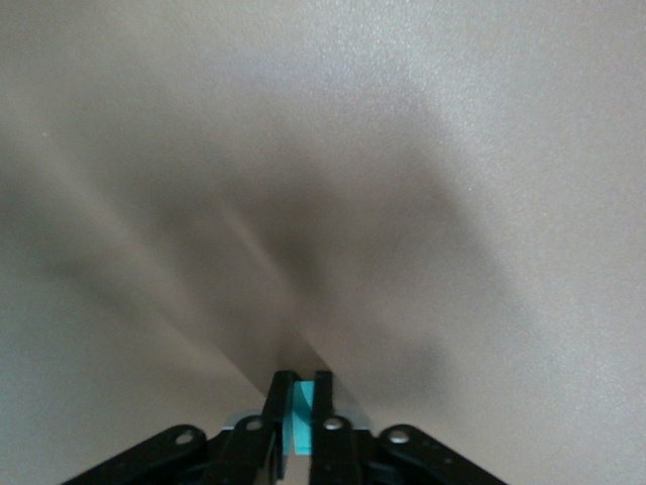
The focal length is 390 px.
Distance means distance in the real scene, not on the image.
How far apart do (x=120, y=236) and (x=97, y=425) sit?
9.2 centimetres

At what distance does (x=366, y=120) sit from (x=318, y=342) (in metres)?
0.083

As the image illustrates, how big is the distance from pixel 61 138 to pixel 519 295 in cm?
17.0

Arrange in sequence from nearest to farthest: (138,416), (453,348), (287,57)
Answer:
(287,57)
(453,348)
(138,416)

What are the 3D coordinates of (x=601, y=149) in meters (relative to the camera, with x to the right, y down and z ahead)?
(0.088, -0.031, 0.124)

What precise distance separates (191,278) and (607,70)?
15.3cm

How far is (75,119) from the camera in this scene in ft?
0.431

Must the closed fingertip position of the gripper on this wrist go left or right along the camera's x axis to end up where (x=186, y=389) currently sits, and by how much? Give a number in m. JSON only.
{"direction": "left", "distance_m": 0.048}

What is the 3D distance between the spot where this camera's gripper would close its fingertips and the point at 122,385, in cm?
7.6

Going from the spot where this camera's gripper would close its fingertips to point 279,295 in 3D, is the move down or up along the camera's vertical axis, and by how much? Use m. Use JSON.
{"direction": "up", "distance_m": 0.044}

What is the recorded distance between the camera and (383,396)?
0.157m

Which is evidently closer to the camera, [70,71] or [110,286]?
[70,71]

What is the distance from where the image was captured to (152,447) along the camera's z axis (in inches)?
4.15

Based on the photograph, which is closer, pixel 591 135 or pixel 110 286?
pixel 591 135

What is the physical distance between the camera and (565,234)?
0.133 metres

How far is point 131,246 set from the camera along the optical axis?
14.4cm

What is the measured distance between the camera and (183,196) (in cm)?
13.7

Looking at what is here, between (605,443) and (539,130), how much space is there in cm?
13.0

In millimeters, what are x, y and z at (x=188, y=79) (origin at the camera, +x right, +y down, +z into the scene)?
(-44, -54, 125)

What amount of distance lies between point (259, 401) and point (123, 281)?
0.239 ft

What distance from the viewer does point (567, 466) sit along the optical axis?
162 millimetres

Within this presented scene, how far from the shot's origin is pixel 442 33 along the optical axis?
11.7 cm

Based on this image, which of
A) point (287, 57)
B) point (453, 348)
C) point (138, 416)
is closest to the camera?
point (287, 57)

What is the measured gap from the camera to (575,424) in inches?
6.14

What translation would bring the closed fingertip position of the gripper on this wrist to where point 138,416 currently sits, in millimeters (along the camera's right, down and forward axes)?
(-71, 12, 5)

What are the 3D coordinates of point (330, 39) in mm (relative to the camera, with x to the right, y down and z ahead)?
(1, -63, 119)
